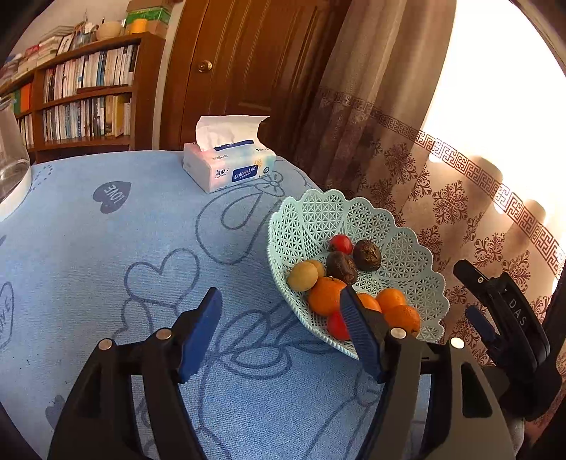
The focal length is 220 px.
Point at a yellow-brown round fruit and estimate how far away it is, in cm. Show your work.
Location: (302, 276)
Endpoints: (292, 268), (313, 285)
Apparent size = √((313 − 292)² + (285 − 268)²) = 27 px
Actual size ≈ 2.4 cm
Depth = focal length × actual size ÷ apparent size = 220 × 2.4 ÷ 27 = 19.6 cm
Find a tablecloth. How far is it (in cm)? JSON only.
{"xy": [105, 265], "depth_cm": 15.9}
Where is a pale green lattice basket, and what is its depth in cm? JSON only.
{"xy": [353, 209], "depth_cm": 27.9}
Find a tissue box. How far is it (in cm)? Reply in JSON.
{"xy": [230, 170], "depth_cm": 29.2}
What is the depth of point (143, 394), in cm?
9.8
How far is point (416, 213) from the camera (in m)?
0.53
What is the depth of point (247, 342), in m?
0.16
